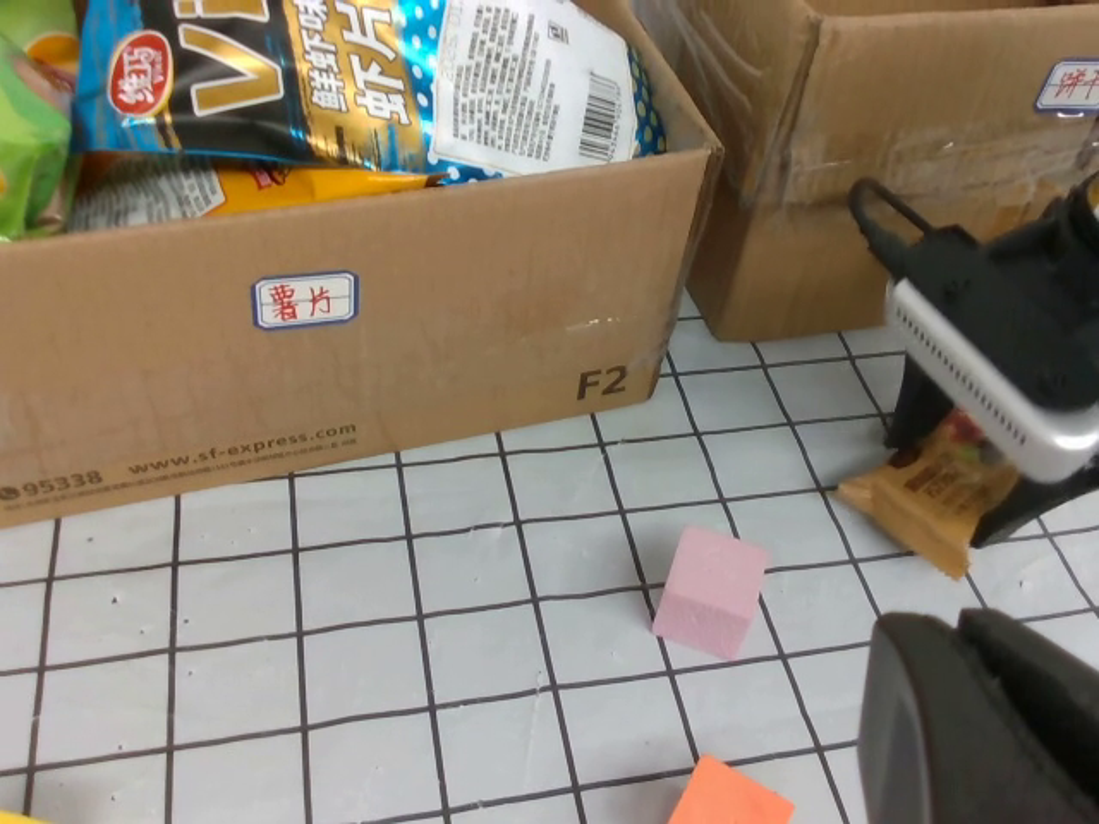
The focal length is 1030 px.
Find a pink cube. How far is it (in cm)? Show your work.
Pixel: (715, 579)
Edges: (694, 647), (730, 536)
Size in the image = sqrt((730 - 694)^2 + (647 - 536)^2) = 117 px
True size ≈ 4.7 cm
Distance = focal length * true size / size in the image = 1030 * 4.7 / 117 = 41.4 cm
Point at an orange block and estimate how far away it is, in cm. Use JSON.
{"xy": [718, 797], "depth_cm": 34.3}
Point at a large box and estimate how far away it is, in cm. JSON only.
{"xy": [483, 308], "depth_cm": 41.4}
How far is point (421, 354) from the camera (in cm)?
42.4
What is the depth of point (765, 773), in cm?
38.6
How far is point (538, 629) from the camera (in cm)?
41.9
